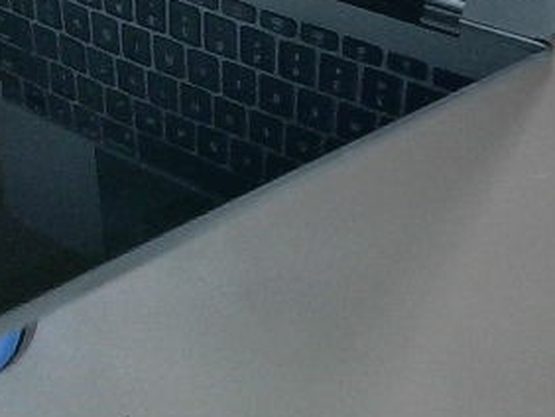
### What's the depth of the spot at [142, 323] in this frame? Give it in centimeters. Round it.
Looks like 43 cm.

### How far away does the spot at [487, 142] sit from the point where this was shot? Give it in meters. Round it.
About 0.30 m from the camera.

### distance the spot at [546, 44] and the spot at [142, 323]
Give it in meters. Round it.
Estimated: 0.24 m.

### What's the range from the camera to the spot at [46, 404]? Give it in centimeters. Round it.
It's roughly 49 cm from the lens.

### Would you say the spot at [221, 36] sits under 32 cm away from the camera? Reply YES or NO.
YES

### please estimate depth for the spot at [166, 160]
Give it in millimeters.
It's roughly 178 mm from the lens.

